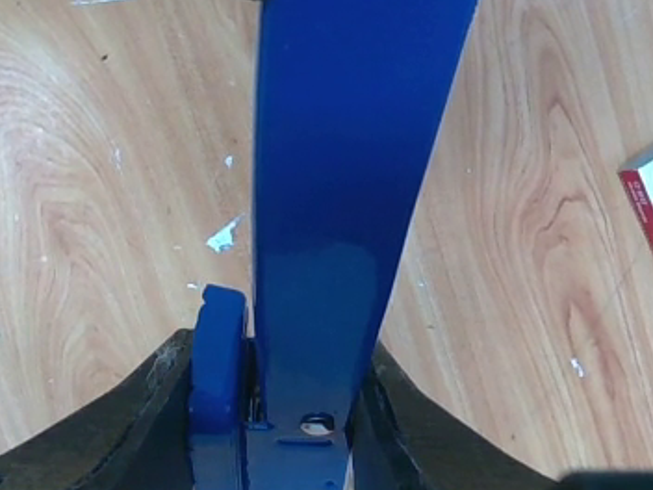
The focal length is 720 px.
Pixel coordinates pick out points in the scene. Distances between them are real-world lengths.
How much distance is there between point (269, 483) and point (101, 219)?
0.483 ft

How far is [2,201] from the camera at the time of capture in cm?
24.5

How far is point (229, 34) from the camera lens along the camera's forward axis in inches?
10.45

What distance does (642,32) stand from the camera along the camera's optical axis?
0.31 meters

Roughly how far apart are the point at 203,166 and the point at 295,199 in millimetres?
195

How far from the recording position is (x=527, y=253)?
0.30 m

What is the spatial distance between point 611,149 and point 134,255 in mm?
202

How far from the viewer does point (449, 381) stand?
292 millimetres

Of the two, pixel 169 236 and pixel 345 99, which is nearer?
pixel 345 99

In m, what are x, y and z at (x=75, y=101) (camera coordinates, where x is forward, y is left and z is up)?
(0.251, 0.088, 0.050)

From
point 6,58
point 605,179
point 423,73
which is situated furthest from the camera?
point 605,179

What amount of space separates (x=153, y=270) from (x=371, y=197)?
0.648 feet

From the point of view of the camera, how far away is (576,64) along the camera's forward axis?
305mm

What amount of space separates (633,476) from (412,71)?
4.1 centimetres

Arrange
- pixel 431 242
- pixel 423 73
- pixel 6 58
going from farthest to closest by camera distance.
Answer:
pixel 431 242, pixel 6 58, pixel 423 73

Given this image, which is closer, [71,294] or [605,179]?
[71,294]

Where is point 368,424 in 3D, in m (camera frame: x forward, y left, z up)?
(0.103, -0.006, -0.026)

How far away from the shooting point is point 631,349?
1.034ft

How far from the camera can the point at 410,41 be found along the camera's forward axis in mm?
63

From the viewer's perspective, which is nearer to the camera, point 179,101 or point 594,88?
point 179,101

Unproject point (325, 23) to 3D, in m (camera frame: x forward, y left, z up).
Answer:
(0.062, 0.000, 0.019)

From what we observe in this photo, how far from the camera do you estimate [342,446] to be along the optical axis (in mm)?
119

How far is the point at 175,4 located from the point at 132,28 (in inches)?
0.70
